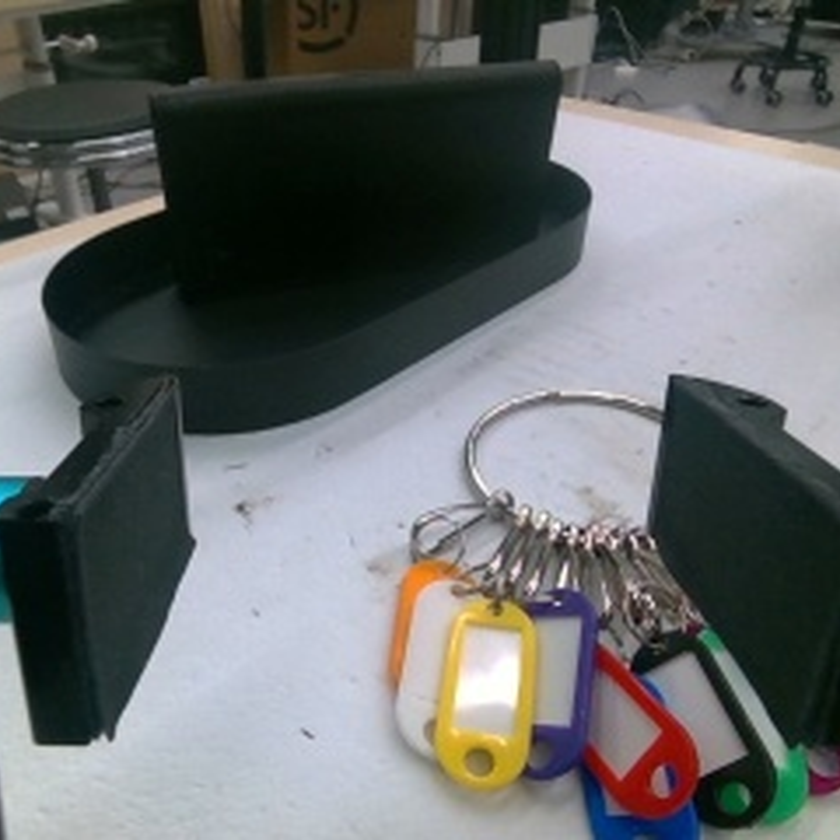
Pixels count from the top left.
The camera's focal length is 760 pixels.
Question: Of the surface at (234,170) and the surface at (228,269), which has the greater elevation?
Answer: surface at (234,170)

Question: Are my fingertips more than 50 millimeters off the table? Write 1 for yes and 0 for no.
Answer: 1

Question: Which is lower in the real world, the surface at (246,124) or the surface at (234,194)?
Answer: surface at (234,194)

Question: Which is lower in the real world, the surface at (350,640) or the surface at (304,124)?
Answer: surface at (350,640)

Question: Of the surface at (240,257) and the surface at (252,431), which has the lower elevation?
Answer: surface at (252,431)

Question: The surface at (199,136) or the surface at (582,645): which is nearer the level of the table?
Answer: surface at (582,645)

